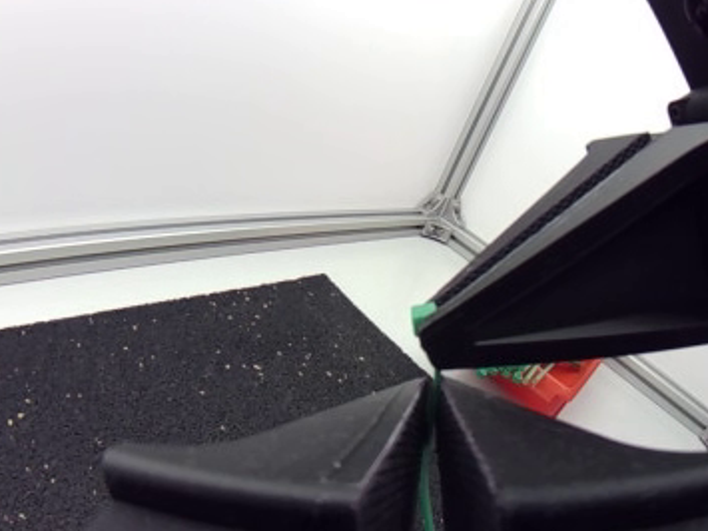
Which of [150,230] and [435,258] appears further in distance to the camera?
[435,258]

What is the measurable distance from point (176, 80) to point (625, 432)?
0.708 metres

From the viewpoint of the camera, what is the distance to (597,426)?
502 mm

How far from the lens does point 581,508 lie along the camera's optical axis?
34mm

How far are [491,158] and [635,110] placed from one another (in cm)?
29.1

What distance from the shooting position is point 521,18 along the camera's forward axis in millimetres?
698

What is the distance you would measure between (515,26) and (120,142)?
68.0 centimetres

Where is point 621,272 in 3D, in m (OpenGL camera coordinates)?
(0.056, -0.001, -0.083)

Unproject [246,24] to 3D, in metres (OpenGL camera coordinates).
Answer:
(-0.130, 0.266, -0.449)

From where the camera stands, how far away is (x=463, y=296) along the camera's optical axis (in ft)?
0.302

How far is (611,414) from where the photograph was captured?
535 millimetres

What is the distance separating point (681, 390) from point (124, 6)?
0.919 metres

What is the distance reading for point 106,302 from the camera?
42.0cm

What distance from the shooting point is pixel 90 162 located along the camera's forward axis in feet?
1.391

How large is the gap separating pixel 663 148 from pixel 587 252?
2.9cm

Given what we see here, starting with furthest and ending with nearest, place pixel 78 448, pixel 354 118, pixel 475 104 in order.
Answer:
pixel 475 104 > pixel 354 118 > pixel 78 448

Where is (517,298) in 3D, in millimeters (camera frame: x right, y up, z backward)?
(33, -7, -87)

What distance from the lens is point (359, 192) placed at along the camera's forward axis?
2.435 feet

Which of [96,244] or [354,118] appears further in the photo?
[354,118]

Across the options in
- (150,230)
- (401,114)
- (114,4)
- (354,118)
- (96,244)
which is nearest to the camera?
(114,4)

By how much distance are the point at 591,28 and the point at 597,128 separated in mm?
190

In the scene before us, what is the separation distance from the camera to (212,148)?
523mm

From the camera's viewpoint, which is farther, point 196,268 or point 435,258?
point 435,258
